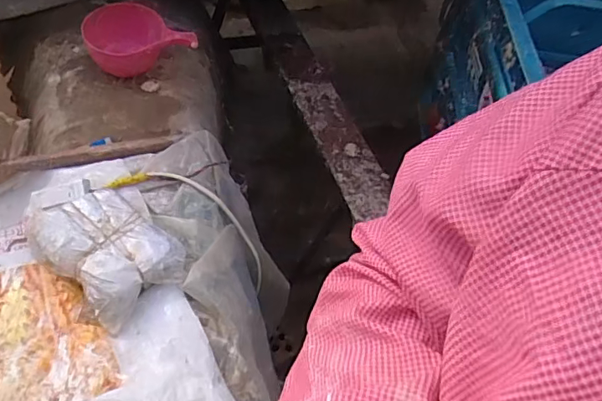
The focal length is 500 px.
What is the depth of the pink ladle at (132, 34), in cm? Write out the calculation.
Edge pixels: (82, 39), (198, 40)
Actual span ≈ 24.0 cm
Apparent span = √((198 - 82)² + (40 - 39)²) = 116 px
Depth = focal length · actual span / apparent span = 500 · 24.0 / 116 = 103.4 cm
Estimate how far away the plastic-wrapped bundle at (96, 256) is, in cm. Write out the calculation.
Edge pixels: (33, 194), (132, 311)
Actual span ≈ 22.7 cm
Apparent span = √((132 - 33)² + (311 - 194)²) = 153 px
Depth = focal length · actual span / apparent span = 500 · 22.7 / 153 = 74.2 cm
